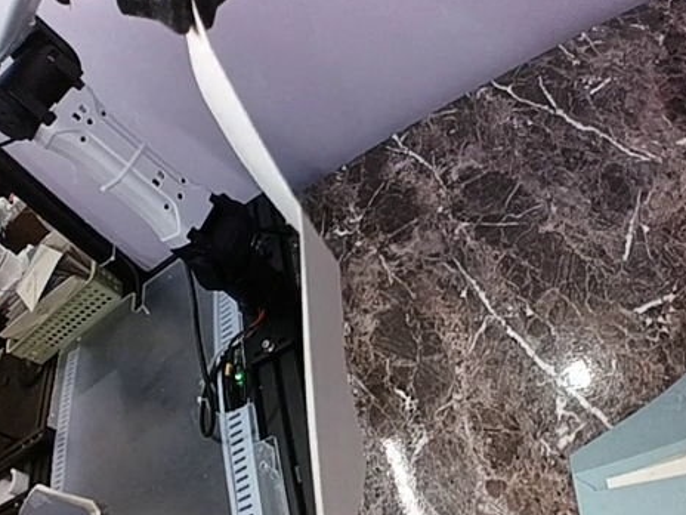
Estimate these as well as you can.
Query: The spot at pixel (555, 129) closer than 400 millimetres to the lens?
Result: no
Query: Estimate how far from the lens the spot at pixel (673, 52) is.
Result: From where the picture was taken, the spot at pixel (673, 52) is about 52.5 centimetres away.
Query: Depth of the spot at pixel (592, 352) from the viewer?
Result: The estimated depth of the spot at pixel (592, 352) from the camera is 37.6 centimetres.
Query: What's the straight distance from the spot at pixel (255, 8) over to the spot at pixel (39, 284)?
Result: Measured point to point, the spot at pixel (255, 8) and the spot at pixel (39, 284) are 56.4 centimetres apart.
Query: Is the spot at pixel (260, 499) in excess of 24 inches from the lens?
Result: no
